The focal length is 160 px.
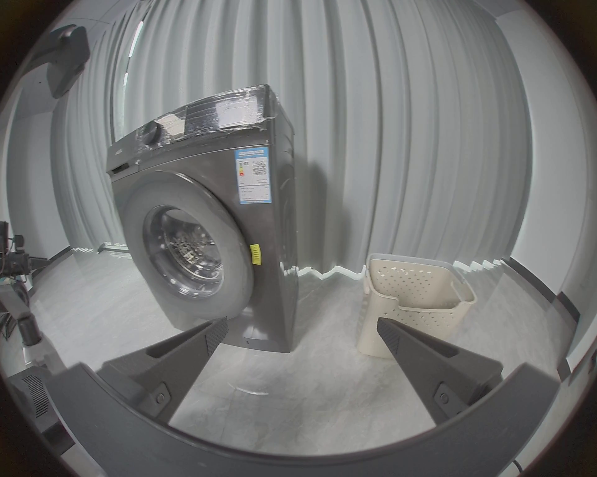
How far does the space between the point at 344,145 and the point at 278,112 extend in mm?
623

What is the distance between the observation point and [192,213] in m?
0.345

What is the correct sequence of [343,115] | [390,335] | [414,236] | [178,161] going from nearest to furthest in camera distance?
1. [390,335]
2. [178,161]
3. [343,115]
4. [414,236]

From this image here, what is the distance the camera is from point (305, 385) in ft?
1.488

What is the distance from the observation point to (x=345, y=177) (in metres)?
0.863

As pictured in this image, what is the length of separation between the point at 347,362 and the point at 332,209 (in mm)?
758

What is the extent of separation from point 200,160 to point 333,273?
3.269 feet

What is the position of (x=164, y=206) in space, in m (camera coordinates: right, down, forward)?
(-0.352, -0.083, 0.346)

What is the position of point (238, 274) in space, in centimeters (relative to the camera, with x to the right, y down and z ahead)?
(-16.0, 9.4, 40.6)

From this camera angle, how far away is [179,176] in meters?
0.306

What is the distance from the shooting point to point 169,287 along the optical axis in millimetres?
479

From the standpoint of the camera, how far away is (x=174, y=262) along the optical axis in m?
0.508

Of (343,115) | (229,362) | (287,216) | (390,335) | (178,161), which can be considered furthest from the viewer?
(343,115)

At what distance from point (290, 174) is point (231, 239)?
0.912 feet

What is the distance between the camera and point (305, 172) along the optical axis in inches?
32.67

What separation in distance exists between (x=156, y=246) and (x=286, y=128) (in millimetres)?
552

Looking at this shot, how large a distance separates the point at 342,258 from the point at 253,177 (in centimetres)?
89.8

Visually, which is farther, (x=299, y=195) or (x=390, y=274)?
(x=299, y=195)

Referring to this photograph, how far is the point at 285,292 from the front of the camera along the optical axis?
43.0cm

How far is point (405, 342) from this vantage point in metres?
0.068

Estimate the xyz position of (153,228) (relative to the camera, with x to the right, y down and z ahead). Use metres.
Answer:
(-0.454, -0.030, 0.399)

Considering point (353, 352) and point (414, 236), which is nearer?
point (353, 352)

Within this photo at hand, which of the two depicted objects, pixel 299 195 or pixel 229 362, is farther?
pixel 299 195
